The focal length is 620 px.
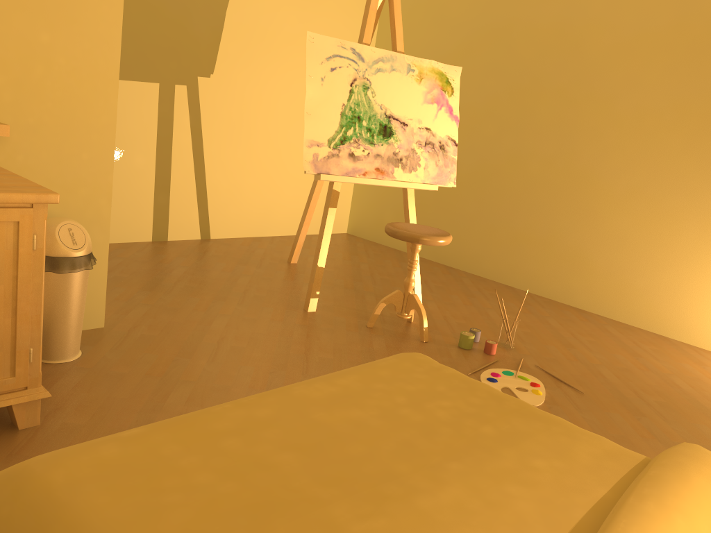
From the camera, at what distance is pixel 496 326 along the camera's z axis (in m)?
3.60

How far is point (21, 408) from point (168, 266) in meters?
2.00

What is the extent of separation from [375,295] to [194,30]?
217 centimetres

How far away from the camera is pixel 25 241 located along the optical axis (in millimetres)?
1696

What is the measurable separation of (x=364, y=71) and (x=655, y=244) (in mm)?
2180

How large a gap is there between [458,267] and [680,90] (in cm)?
199

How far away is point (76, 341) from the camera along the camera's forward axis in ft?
7.66

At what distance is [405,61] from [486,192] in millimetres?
1584

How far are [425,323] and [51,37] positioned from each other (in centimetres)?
206

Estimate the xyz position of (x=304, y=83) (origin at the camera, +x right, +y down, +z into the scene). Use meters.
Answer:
(-0.41, -1.47, 4.95)

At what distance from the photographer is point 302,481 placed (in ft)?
3.51

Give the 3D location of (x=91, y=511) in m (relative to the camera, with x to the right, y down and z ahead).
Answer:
(-0.39, 0.36, 0.92)

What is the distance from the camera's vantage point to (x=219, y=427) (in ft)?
3.95

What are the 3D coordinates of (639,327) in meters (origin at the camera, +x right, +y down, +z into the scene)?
(1.87, 0.40, 4.06)

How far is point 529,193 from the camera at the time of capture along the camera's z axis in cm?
452

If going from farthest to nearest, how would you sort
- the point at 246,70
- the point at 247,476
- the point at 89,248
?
the point at 246,70 > the point at 89,248 > the point at 247,476

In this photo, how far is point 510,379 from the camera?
282 centimetres

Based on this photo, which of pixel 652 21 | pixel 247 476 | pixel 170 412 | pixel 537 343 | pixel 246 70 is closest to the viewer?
pixel 247 476

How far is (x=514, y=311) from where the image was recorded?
13.0 feet

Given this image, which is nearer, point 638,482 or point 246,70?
point 638,482

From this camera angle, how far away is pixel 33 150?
2.30m

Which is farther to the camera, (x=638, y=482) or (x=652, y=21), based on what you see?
(x=652, y=21)
